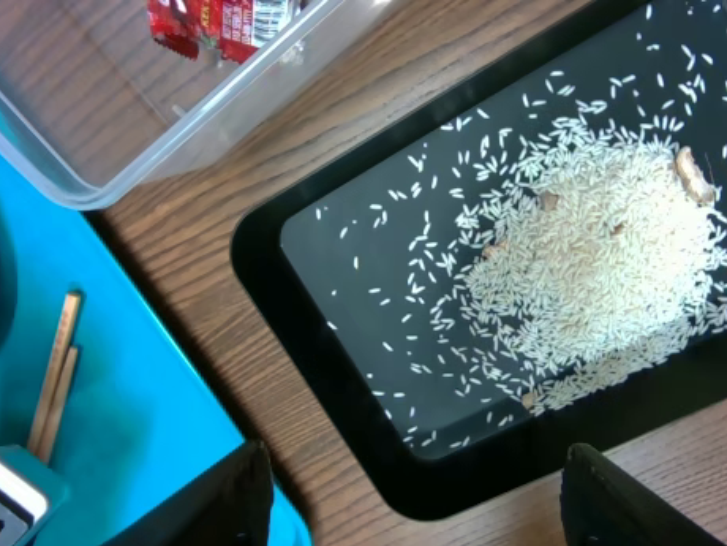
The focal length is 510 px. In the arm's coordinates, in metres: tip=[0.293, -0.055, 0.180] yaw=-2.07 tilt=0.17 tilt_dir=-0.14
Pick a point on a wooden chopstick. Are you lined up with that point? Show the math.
Wooden chopstick: pixel (73, 301)
Going straight down, the gripper lands at: (437, 256)
Offset right in the image ≈ -0.214 m
Offset up in the image ≈ -0.032 m
Image right, in the arm's axes = (cos(yaw), sin(yaw)) = (cos(-2.07), sin(-2.07)) = (-0.479, -0.878)
Image up, in the arm's axes = (-sin(yaw), cos(yaw)) = (0.878, -0.479)
Move = offset right × image right + offset up × image up = -0.214 × (-0.479, -0.878) + (-0.032) × (0.878, -0.479) = (0.074, 0.203) m
New position = tip + move = (0.293, -0.055) + (0.074, 0.203) = (0.367, 0.148) m
Length of the move = √(0.074² + 0.203²) = 0.216 m
Lined up (within 0.02 m)? 0.216 ≥ 0.02, so no
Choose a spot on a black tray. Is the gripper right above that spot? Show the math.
Black tray: pixel (430, 485)
Going straight down, the gripper lands at: (437, 256)
Offset right in the image ≈ -0.001 m
Offset up in the image ≈ -0.132 m
Image right, in the arm's axes = (cos(yaw), sin(yaw)) = (cos(-2.07), sin(-2.07)) = (-0.479, -0.878)
Image up, in the arm's axes = (-sin(yaw), cos(yaw)) = (0.878, -0.479)
Move = offset right × image right + offset up × image up = -0.001 × (-0.479, -0.878) + (-0.132) × (0.878, -0.479) = (-0.115, 0.064) m
New position = tip + move = (0.293, -0.055) + (-0.115, 0.064) = (0.178, 0.009) m
Length of the move = √((-0.115)² + 0.064²) = 0.132 m
Lined up (within 0.02 m)? 0.132 ≥ 0.02, so no
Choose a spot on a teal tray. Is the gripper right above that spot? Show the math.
Teal tray: pixel (150, 432)
Going straight down, the gripper lands at: (437, 256)
Offset right in the image ≈ -0.180 m
Offset up in the image ≈ -0.120 m
Image right, in the arm's axes = (cos(yaw), sin(yaw)) = (cos(-2.07), sin(-2.07)) = (-0.479, -0.878)
Image up, in the arm's axes = (-sin(yaw), cos(yaw)) = (0.878, -0.479)
Move = offset right × image right + offset up × image up = -0.180 × (-0.479, -0.878) + (-0.120) × (0.878, -0.479) = (-0.019, 0.216) m
New position = tip + move = (0.293, -0.055) + (-0.019, 0.216) = (0.274, 0.161) m
Length of the move = √((-0.019)² + 0.216²) = 0.217 m
Lined up (within 0.02 m)? 0.217 ≥ 0.02, so no
